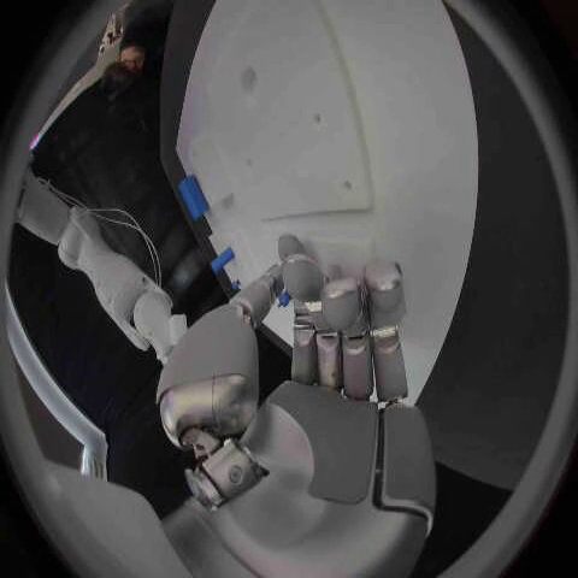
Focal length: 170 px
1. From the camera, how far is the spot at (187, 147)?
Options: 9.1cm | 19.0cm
19.0cm
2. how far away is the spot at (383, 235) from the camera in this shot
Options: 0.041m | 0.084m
0.084m
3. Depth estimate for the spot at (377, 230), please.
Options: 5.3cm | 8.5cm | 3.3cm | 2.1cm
8.5cm
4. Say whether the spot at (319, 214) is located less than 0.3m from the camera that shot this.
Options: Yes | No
Yes
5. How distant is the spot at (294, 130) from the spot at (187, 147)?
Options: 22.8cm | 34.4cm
22.8cm
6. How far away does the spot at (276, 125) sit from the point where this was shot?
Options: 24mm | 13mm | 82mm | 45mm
82mm
